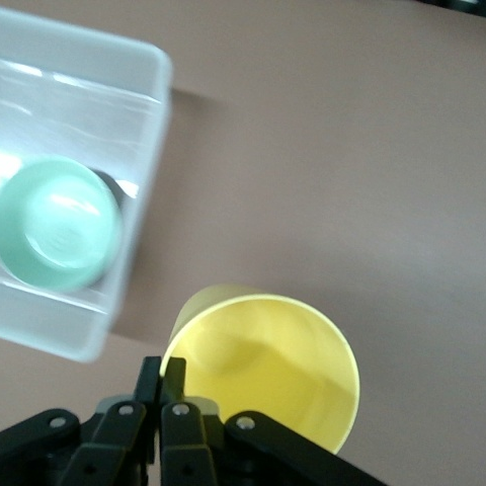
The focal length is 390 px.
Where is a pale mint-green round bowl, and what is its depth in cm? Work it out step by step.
Location: (55, 217)
Opposite edges: (21, 280), (90, 170)
Span in pixels = √((90 - 21)² + (280 - 170)²) = 130 px
Actual span ≈ 12.4 cm
Distance = focal length × actual span / span in pixels = 390 × 12.4 / 130 = 37.2 cm
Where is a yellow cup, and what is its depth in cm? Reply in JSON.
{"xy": [261, 351], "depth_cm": 23.1}
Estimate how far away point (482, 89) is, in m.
0.357
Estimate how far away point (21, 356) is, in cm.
40.6
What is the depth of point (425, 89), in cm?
36.0
